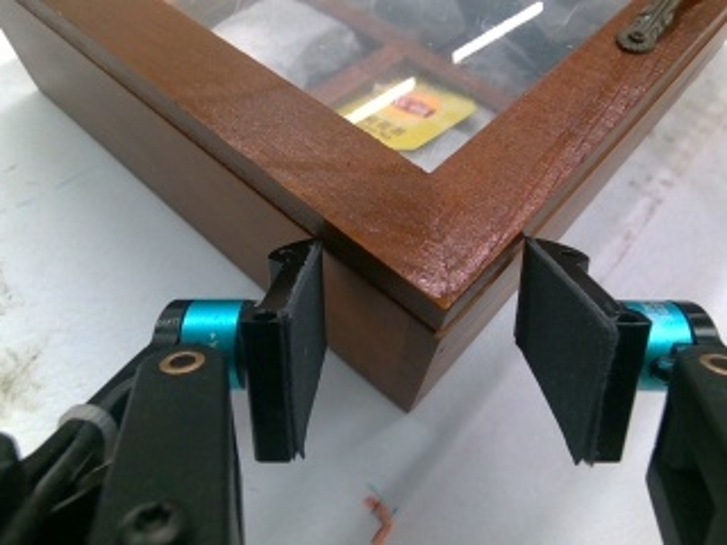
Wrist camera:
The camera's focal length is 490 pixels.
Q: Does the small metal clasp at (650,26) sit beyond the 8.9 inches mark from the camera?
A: no
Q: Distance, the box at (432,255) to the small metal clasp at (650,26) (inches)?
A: 3.6 inches
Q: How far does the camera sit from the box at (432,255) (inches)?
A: 3.2 inches
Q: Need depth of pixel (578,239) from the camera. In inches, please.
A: 6.8 inches
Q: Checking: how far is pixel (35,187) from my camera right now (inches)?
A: 6.9 inches
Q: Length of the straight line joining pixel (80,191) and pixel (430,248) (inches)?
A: 5.7 inches
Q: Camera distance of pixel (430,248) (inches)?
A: 3.3 inches
